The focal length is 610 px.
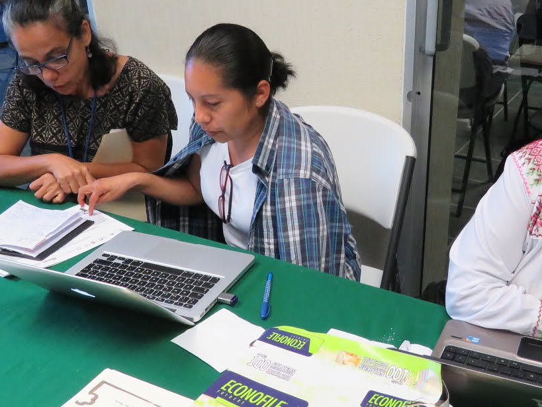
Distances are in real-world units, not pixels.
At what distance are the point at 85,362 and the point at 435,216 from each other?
1734mm

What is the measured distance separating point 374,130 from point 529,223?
759 millimetres

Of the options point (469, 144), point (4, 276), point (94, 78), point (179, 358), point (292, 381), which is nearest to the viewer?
point (292, 381)

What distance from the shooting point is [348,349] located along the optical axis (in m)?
0.88

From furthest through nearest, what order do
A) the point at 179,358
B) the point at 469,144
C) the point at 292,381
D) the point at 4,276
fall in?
the point at 469,144
the point at 4,276
the point at 179,358
the point at 292,381

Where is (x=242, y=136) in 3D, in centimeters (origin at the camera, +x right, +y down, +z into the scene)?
(-7, -18, 164)

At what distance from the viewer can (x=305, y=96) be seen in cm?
252

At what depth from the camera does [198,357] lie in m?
1.14

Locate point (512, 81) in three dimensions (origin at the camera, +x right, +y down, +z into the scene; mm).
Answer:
(953, -482, 2333)

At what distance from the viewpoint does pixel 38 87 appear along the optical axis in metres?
2.07

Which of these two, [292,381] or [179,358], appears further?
[179,358]

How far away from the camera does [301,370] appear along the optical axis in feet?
2.76

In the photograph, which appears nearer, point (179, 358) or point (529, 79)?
point (179, 358)

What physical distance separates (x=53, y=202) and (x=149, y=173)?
0.28 meters

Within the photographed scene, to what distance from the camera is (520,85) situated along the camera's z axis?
233cm

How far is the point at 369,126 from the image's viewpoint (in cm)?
191

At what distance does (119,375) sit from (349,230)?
2.40ft

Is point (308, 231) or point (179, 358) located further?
point (308, 231)

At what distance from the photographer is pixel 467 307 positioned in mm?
1213

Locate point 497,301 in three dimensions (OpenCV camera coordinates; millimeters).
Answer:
(456, 197, 1191)

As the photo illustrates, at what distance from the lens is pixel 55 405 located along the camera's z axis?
3.48 ft

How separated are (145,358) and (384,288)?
774mm

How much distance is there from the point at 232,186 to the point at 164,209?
12.9 inches
